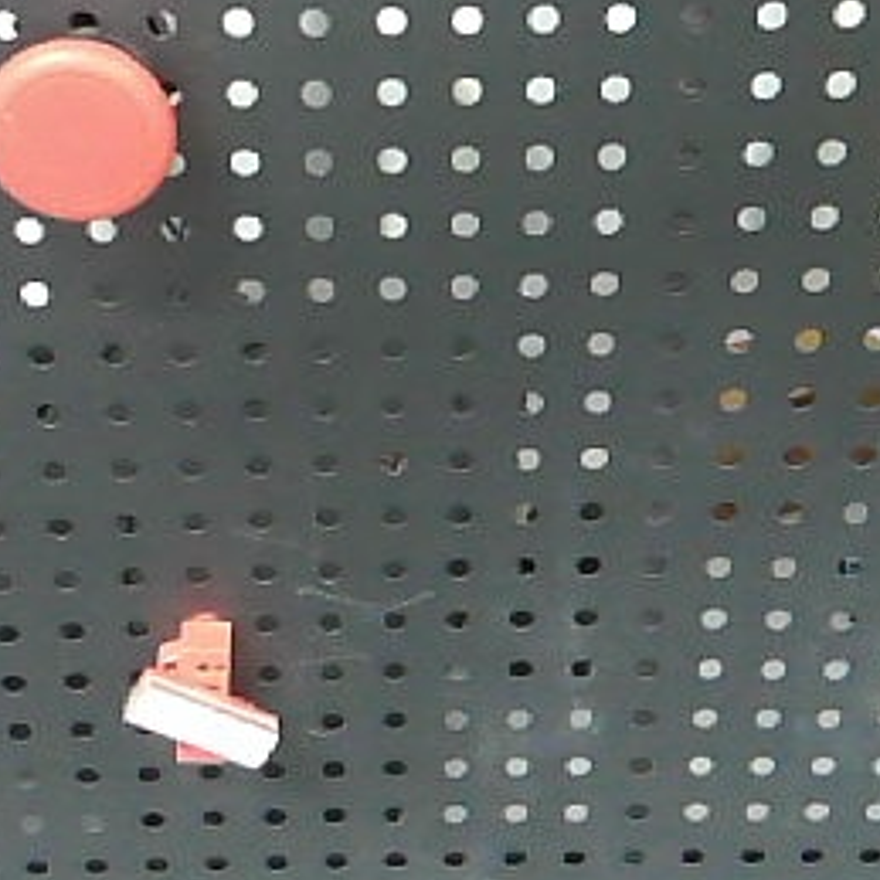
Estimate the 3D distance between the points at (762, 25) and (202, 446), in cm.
15.8
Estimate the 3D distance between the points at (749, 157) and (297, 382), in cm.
11.3
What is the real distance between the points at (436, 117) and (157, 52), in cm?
6.0
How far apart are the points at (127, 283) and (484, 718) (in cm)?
15.1
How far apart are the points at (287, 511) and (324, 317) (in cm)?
5.4
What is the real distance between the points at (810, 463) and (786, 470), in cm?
0.6
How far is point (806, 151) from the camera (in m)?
0.359
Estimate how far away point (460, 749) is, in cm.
43.3
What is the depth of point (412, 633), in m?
0.416
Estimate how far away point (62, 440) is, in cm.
38.6
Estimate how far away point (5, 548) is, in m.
0.399
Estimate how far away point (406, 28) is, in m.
0.346
